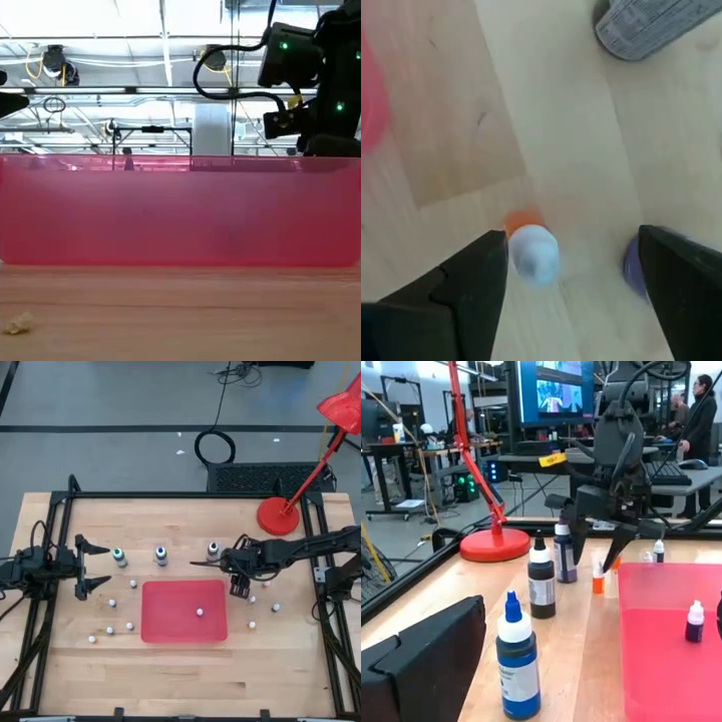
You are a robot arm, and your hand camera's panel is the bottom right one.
The approach-axis offset between the TCP and the flat red plastic tray at <686, 661> is 8 inches.
To center the flat red plastic tray at <686, 661> on the tool axis, the gripper moves 5 inches to the right and 8 inches down.
